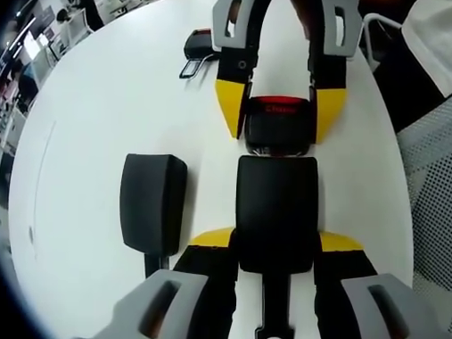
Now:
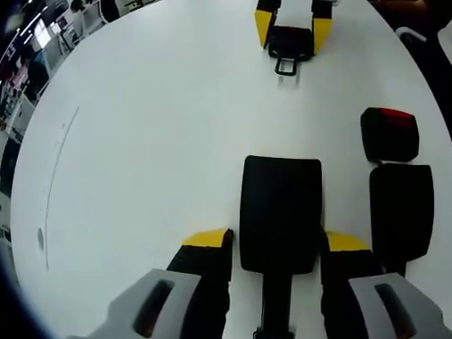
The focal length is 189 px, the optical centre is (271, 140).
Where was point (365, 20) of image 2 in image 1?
hidden
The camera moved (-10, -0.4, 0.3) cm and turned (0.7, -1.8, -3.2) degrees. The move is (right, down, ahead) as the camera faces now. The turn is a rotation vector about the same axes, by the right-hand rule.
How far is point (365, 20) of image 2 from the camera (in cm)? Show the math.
Same point in image 1: hidden, so can't triangulate
Estimated depth ≈ 28.5 cm
